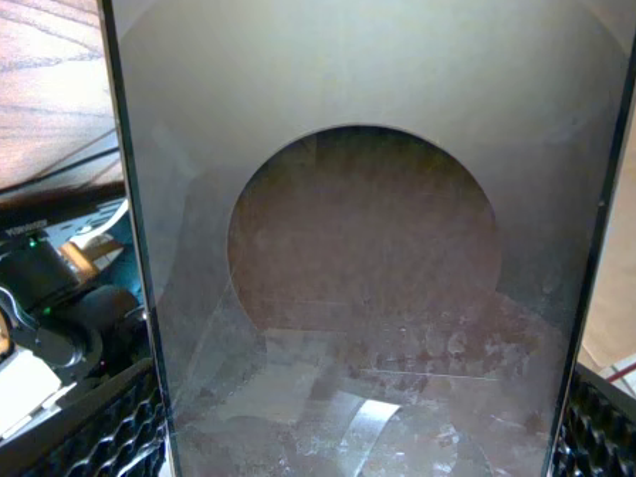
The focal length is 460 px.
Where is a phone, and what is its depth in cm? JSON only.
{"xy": [374, 110], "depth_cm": 7.2}
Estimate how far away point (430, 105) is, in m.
0.07
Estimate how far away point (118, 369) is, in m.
0.40
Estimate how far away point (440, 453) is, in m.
0.09
